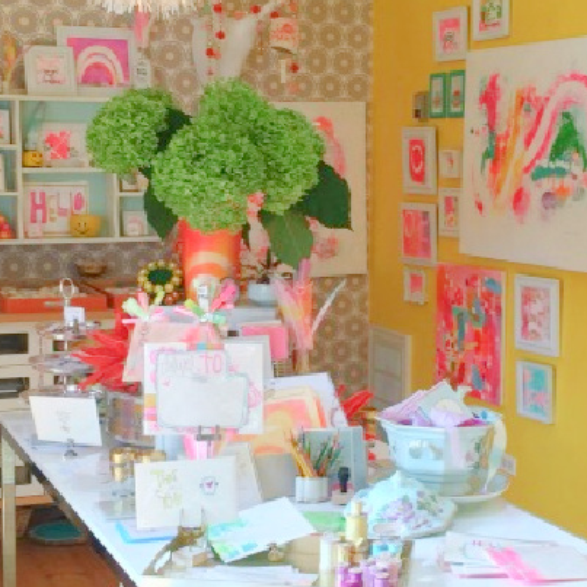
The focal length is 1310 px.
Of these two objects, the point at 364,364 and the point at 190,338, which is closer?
the point at 190,338

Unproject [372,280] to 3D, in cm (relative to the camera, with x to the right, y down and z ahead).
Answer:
(37, -6, 621)

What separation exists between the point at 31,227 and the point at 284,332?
2714mm

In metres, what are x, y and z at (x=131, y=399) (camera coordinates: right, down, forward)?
(-0.38, 0.25, 3.05)

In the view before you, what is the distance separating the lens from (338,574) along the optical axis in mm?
2207

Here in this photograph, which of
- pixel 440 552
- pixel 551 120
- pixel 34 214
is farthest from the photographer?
pixel 34 214

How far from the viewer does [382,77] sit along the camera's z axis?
19.8ft

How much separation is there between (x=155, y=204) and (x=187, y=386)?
79cm

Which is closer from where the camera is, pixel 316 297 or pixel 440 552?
pixel 440 552

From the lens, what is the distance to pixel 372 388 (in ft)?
20.4

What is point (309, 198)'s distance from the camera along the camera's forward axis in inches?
121

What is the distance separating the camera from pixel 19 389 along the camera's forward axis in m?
5.10

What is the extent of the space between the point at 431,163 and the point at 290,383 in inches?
114

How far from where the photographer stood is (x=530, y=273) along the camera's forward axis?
4906 mm

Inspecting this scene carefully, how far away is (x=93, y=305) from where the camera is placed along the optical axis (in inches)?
200

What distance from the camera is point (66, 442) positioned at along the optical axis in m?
3.18

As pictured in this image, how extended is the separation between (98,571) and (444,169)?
84.9 inches

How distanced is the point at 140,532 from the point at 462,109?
126 inches

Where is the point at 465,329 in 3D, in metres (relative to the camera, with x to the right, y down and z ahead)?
(0.71, 0.15, 5.35)

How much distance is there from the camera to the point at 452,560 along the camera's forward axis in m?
2.40

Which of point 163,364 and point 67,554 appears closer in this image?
point 163,364

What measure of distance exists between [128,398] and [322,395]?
0.48 m

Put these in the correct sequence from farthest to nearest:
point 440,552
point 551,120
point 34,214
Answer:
point 34,214 → point 551,120 → point 440,552
